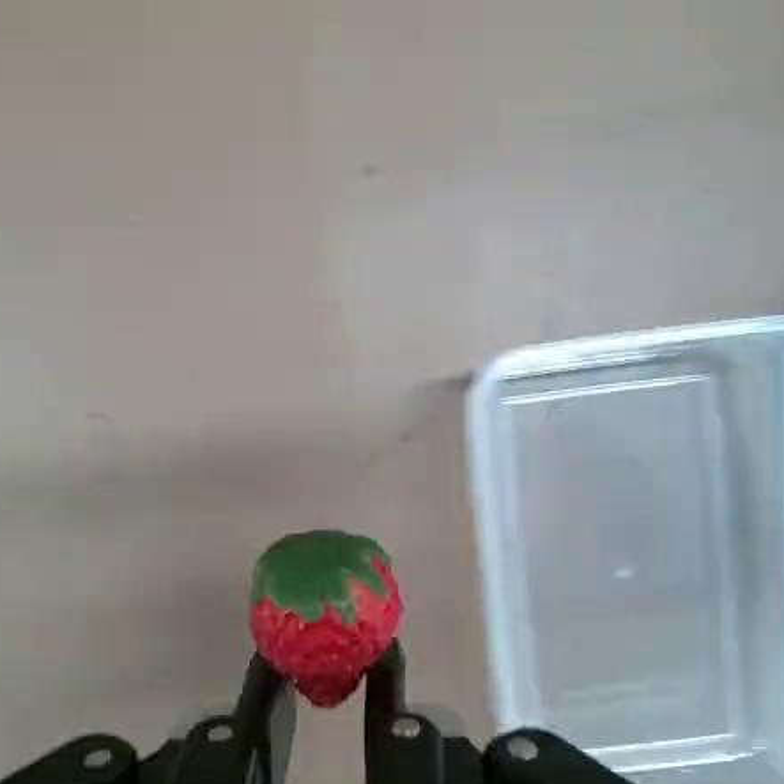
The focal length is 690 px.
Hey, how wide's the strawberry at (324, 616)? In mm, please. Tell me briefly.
It's about 33 millimetres across.
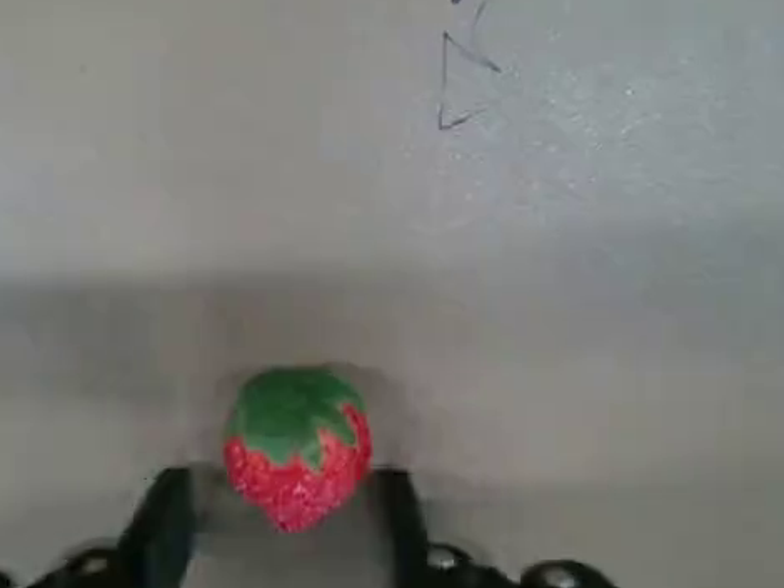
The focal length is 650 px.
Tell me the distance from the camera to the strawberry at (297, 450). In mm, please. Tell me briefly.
Maybe 132 millimetres.
